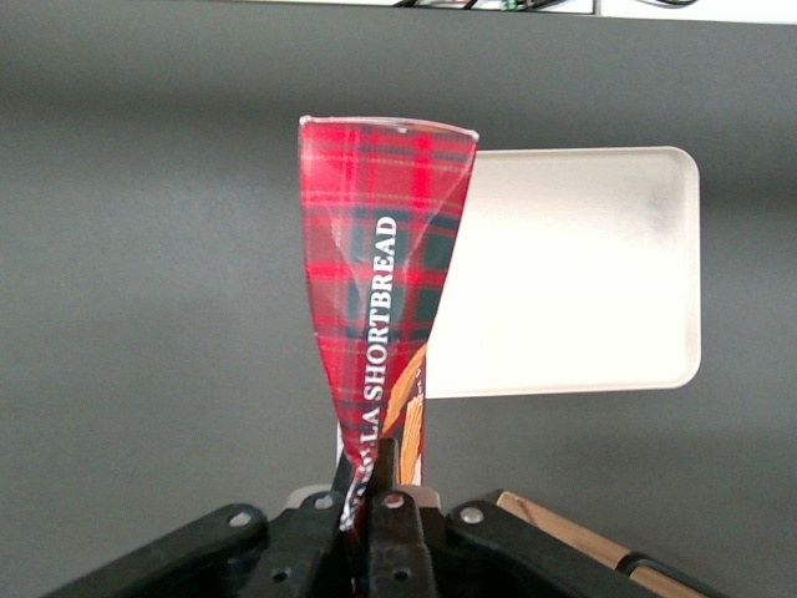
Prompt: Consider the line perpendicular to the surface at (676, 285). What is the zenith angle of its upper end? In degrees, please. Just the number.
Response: 0

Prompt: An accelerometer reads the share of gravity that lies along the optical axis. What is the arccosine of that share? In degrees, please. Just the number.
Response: 2

